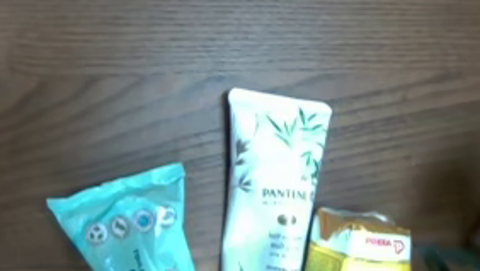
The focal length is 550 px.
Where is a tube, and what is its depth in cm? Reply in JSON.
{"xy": [276, 123], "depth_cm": 37.4}
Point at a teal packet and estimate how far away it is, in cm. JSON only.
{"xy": [121, 219], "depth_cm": 34.3}
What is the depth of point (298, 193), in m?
0.366
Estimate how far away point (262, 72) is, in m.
0.395
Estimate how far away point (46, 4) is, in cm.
36.6
